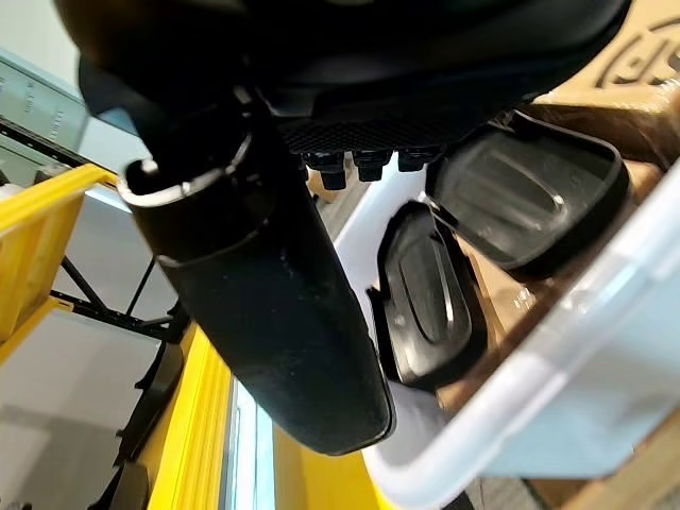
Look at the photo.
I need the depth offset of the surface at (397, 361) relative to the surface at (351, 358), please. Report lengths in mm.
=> 294 mm
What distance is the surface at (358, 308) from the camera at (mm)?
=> 80 mm
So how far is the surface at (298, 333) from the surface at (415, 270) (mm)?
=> 361 mm
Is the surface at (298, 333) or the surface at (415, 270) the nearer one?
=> the surface at (298, 333)
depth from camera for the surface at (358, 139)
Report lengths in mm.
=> 69 mm
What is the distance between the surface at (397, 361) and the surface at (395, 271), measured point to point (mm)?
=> 127 mm
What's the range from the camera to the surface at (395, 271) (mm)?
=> 443 mm
